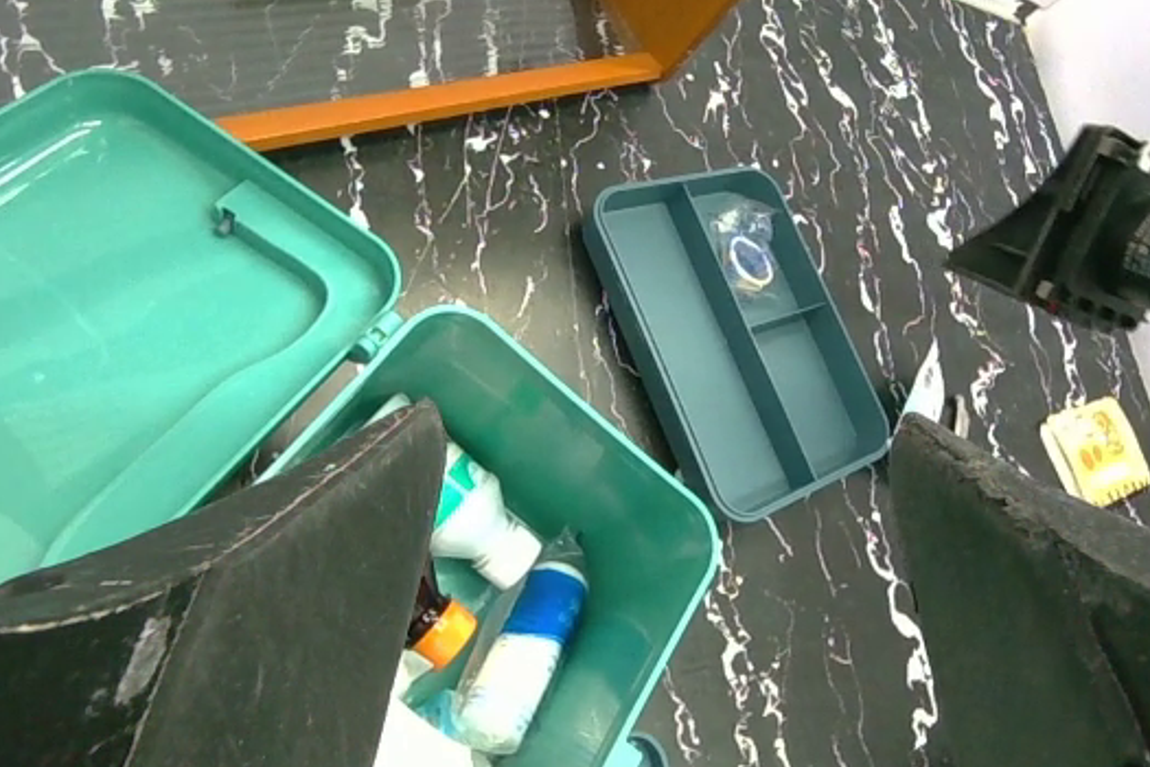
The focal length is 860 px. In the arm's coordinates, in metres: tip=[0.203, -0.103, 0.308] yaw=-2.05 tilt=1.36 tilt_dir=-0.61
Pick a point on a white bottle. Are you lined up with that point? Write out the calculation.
White bottle: pixel (476, 531)
Spot straight below the gripper: (315, 611)
Gap right in the image ~ 0.055 m
Gap up in the image ~ 0.035 m
Image right, in the arm's axes = (cos(yaw), sin(yaw)) = (cos(-2.05), sin(-2.05)) = (-0.461, -0.887)
Image up, in the arm's axes = (-sin(yaw), cos(yaw)) = (0.887, -0.461)
Move = gap right * image right + gap up * image up = 0.055 * (-0.461, -0.887) + 0.035 * (0.887, -0.461) = (0.006, -0.065) m
New position = tip + move = (0.203, -0.103) + (0.006, -0.065) = (0.209, -0.168) m
Length of the move = sqrt(0.006**2 + (-0.065)**2) = 0.065 m
Lined up (within 0.02 m)? 0.065 >= 0.02, so no
